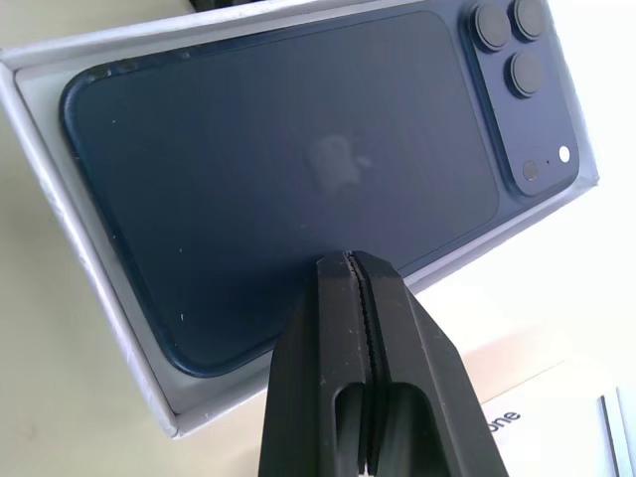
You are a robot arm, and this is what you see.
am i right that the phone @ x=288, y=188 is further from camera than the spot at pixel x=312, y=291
Yes.
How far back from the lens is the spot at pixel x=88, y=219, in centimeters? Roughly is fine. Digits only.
8
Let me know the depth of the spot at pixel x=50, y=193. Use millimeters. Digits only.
78
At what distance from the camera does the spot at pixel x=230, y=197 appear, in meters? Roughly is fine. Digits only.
0.09
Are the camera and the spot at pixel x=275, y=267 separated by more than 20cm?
No.
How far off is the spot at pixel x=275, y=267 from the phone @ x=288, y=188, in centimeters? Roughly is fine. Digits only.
2
